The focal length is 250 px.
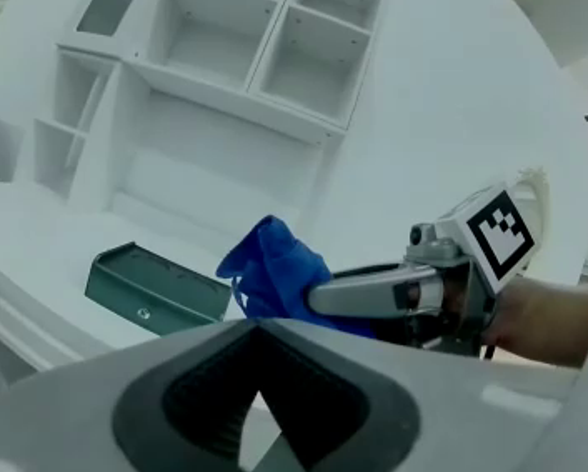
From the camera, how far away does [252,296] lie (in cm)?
21.5

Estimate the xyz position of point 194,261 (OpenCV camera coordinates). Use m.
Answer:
(-0.306, 0.084, 0.744)

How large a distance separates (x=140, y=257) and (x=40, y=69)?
120.7 centimetres

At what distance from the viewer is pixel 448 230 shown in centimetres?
19.8

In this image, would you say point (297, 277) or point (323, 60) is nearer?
point (297, 277)

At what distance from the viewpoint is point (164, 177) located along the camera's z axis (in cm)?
83.5

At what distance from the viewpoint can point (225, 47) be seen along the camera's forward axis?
74.6 centimetres

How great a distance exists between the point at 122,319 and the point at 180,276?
0.140 meters

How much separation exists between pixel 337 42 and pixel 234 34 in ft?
1.318

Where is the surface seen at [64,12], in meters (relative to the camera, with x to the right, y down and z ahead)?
(-1.094, -1.061, 0.606)

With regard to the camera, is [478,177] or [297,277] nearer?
[297,277]

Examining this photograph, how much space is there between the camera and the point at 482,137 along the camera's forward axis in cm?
93.6

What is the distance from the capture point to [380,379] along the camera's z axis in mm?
64

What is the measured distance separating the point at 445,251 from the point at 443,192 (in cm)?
92.3

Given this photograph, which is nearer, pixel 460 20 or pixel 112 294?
pixel 112 294

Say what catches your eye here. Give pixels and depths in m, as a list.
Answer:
- cloth (275,262): 0.198 m
- box (155,284): 0.397 m

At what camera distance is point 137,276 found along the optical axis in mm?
390

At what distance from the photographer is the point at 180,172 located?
0.839 m
